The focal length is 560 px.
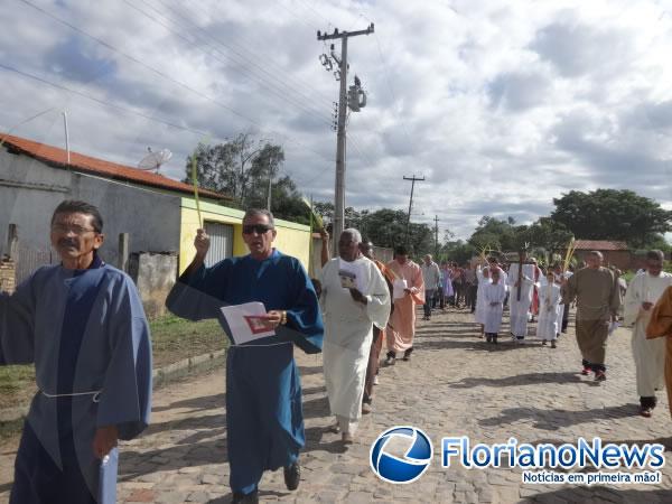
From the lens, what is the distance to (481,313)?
42.1 feet

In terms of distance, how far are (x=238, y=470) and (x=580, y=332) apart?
6.14 m

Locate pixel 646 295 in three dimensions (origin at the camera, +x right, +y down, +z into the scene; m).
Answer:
(3.69, 0.51, 6.60)

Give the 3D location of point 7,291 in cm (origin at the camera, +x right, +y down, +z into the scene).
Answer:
(-154, 19, 261)

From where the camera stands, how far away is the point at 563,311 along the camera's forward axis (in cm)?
1246

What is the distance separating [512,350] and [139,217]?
720 cm

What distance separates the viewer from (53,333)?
2.39 meters

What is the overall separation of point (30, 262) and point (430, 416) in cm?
401

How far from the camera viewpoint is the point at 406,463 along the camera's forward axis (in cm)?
427

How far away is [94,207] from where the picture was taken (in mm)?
2621

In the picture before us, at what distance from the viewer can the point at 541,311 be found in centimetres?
1120

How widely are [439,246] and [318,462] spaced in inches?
2290

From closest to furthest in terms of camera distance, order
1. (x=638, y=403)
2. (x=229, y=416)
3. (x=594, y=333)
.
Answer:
(x=229, y=416)
(x=638, y=403)
(x=594, y=333)

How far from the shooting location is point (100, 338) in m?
2.41

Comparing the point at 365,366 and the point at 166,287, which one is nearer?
the point at 365,366

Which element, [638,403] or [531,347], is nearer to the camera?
[638,403]

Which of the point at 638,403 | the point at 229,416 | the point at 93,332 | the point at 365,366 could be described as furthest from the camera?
the point at 638,403

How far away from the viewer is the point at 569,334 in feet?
43.0

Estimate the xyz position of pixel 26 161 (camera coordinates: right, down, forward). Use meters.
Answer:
(-1.66, -0.48, 2.99)

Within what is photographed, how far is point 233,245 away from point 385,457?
11.0m

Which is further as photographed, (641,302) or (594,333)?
(594,333)

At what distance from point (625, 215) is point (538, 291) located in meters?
49.1

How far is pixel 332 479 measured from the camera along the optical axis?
4035 millimetres
